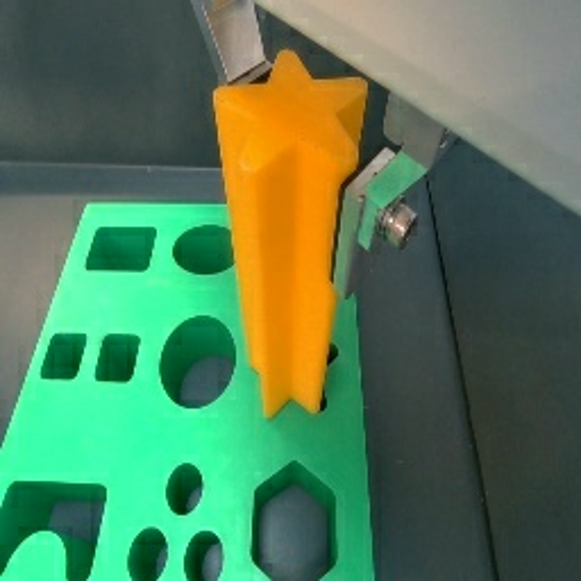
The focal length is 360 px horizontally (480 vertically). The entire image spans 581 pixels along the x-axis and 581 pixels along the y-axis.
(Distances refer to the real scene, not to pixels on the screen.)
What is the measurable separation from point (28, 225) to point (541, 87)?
43.6 cm

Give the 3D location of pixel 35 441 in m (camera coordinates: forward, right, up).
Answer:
(0.223, -0.159, -0.072)

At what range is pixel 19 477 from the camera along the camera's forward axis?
0.703 ft

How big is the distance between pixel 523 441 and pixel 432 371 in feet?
0.24

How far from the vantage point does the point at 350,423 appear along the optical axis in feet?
0.74

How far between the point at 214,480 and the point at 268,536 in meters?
0.06

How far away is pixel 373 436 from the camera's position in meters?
0.27

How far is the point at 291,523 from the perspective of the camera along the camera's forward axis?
0.807ft

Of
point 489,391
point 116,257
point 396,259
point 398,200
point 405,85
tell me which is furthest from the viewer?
point 396,259

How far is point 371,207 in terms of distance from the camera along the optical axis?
106mm

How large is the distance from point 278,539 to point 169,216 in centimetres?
20.7

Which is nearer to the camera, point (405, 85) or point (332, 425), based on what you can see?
point (405, 85)

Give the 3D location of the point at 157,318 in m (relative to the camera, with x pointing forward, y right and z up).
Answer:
(0.259, -0.093, -0.016)

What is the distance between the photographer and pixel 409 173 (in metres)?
0.10

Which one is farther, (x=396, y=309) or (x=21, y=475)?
(x=396, y=309)

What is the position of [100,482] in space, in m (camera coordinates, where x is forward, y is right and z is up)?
(0.213, -0.111, -0.087)

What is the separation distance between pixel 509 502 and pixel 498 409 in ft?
0.15

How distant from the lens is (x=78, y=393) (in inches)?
9.30

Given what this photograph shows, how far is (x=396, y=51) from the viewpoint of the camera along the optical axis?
0.244 ft

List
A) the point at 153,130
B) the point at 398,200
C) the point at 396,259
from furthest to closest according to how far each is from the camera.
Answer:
the point at 153,130 → the point at 396,259 → the point at 398,200

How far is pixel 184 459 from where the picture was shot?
0.22 meters

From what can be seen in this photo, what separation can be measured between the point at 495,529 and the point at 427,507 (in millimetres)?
43

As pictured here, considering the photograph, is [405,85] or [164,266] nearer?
[405,85]
